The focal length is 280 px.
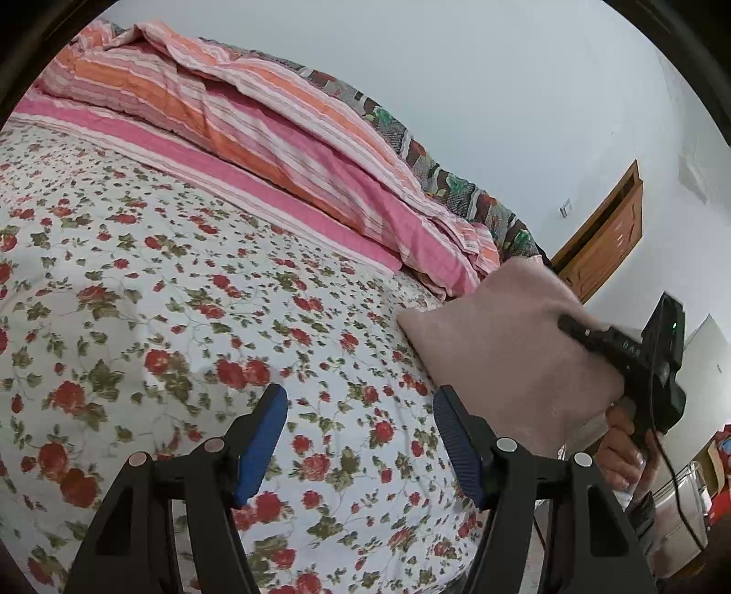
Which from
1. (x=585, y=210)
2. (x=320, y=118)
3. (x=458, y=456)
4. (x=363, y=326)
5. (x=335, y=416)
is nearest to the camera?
(x=458, y=456)

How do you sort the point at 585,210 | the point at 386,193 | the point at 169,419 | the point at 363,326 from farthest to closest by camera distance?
1. the point at 585,210
2. the point at 386,193
3. the point at 363,326
4. the point at 169,419

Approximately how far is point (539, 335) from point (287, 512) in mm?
291

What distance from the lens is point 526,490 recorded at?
0.177 feet

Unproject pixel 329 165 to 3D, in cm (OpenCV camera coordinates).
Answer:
(-5.6, -26.7, 44.2)

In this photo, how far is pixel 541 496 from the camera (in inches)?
2.35

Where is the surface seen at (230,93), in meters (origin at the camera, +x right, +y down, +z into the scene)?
(-0.215, -0.368, 0.313)

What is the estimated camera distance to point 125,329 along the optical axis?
0.433 ft

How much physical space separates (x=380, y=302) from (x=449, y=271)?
0.976ft

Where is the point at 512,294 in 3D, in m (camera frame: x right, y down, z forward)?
(0.187, -0.029, 0.312)

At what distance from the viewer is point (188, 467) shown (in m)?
0.06

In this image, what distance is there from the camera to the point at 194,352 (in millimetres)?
163

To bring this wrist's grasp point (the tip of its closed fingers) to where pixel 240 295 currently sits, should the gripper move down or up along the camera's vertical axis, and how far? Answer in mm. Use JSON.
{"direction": "up", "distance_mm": 55}

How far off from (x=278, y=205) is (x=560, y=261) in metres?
1.68

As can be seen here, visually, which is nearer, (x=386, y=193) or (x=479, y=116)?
(x=386, y=193)

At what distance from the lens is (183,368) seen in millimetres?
150

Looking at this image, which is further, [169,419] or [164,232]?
[164,232]

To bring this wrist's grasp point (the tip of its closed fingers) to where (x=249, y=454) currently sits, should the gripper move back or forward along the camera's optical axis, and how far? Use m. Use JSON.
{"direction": "back", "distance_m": 0.058}

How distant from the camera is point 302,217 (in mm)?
454

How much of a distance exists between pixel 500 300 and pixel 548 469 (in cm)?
28.9

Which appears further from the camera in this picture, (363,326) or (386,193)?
(386,193)

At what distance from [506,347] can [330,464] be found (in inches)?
8.84

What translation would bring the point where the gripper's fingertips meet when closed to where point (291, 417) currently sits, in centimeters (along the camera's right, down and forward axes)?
(-4.9, 3.5, 5.3)

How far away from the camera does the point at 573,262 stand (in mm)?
1348

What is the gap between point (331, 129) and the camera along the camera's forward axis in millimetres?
408

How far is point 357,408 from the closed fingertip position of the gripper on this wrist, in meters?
0.11

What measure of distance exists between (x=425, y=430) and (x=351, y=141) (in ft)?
1.55
